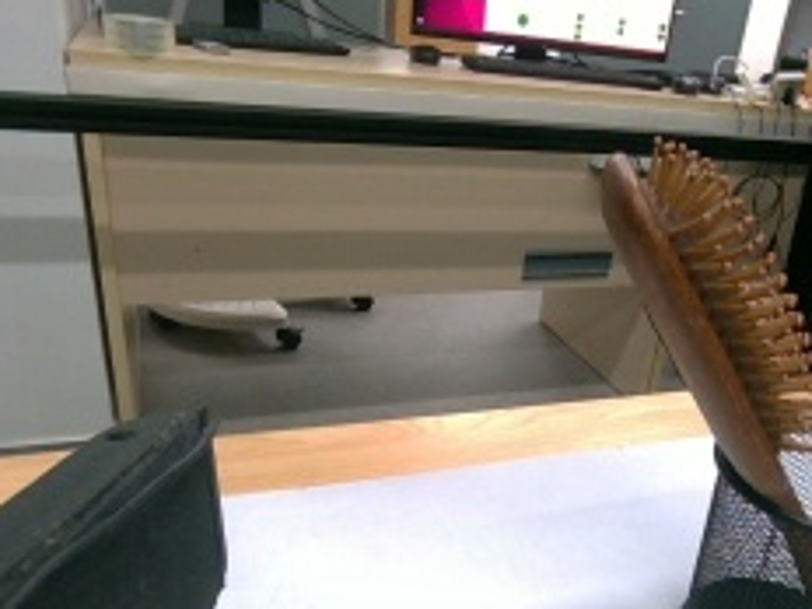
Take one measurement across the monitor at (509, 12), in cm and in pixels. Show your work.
Physical size ≈ 61.9 cm
Endpoints: (411, 12), (677, 12)
Size in the image = 677 − 411 = 266 px
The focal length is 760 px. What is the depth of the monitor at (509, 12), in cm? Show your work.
Depth = focal length × physical size ÷ size in the image = 760 × 61.9 ÷ 266 = 176.9 cm
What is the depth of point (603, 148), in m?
1.185
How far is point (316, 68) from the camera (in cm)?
127.0
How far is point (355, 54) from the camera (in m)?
1.516
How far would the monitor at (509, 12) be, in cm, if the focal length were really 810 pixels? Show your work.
Depth = focal length × physical size ÷ size in the image = 810 × 61.9 ÷ 266 = 188.5 cm
